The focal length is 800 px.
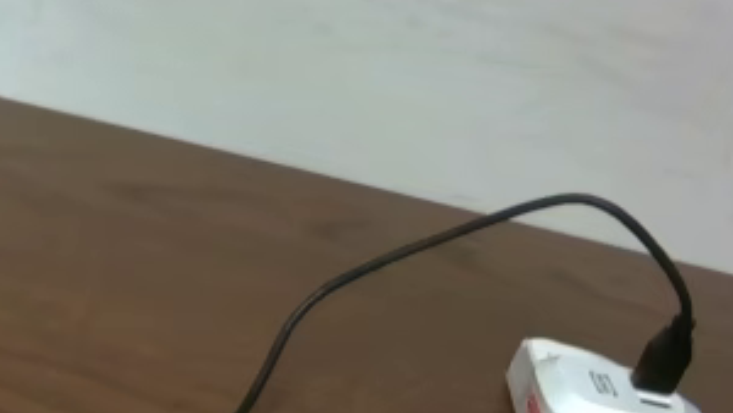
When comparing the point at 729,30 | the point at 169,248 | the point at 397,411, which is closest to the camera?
the point at 397,411

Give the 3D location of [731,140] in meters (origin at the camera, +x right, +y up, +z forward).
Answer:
(0.253, 0.045, 0.630)

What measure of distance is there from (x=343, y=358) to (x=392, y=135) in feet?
0.81

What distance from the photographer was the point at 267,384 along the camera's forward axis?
1.244ft

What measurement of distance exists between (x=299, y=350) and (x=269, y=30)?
0.27 meters

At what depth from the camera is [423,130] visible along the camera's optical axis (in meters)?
0.62

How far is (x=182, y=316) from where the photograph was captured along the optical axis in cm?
41.0

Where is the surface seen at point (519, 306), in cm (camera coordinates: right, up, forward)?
(9.0, -6.2, 51.0)

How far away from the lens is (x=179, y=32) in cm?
58.3

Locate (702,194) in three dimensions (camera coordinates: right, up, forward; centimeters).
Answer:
(24.2, 0.7, 64.6)

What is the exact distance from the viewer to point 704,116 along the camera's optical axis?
0.62 meters

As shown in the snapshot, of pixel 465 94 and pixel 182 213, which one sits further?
pixel 465 94

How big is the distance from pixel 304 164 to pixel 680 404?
0.34 meters

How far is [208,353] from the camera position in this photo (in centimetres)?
38.8

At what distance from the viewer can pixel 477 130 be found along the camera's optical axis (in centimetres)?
62.2

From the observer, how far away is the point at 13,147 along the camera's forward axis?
53.5cm

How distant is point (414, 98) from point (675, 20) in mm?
177

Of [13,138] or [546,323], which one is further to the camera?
[13,138]

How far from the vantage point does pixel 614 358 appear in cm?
48.2

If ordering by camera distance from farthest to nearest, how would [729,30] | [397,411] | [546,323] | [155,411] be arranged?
[729,30] > [546,323] > [397,411] > [155,411]

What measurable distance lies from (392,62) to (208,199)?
0.556 feet

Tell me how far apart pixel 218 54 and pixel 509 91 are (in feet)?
0.70

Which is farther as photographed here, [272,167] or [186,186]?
[272,167]
